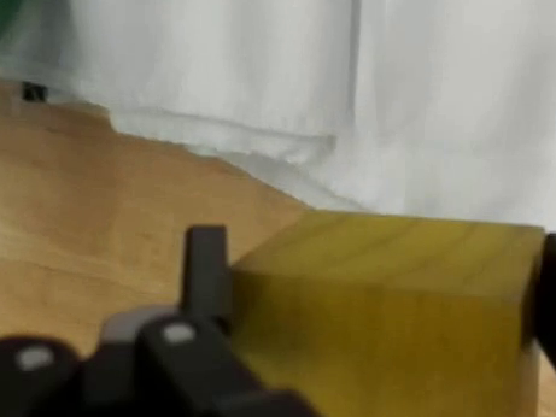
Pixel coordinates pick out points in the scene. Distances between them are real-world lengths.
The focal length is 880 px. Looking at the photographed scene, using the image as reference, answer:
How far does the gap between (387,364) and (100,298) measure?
18.7 cm

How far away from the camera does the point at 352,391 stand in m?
0.150

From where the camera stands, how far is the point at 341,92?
247 millimetres

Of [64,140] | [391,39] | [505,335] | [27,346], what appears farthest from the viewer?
[64,140]

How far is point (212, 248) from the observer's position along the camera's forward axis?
151 millimetres

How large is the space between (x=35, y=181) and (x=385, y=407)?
0.621ft

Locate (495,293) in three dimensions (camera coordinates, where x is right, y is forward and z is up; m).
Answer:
(0.034, 0.142, -0.013)

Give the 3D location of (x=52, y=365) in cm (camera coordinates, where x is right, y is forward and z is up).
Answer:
(-2.8, 11.0, -2.0)

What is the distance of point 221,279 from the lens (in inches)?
5.53

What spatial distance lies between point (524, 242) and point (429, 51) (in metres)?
0.092

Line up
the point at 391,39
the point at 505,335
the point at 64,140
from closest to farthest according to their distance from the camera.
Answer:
the point at 505,335 < the point at 391,39 < the point at 64,140

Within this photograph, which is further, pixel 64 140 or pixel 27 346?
pixel 64 140

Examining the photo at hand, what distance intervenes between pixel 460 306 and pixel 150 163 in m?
0.165

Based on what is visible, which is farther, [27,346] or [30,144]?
[30,144]

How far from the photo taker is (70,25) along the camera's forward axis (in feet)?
0.867

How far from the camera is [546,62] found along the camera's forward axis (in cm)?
24.0

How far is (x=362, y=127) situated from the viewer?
0.842 feet

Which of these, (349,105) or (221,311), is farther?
(349,105)

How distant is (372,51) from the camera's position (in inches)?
9.76

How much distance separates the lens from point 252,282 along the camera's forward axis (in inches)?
6.01

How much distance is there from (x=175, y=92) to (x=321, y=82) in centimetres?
4.4

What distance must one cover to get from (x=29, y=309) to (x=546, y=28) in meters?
0.205

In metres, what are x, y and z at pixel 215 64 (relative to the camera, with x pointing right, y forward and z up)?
(-0.018, 0.253, 0.042)
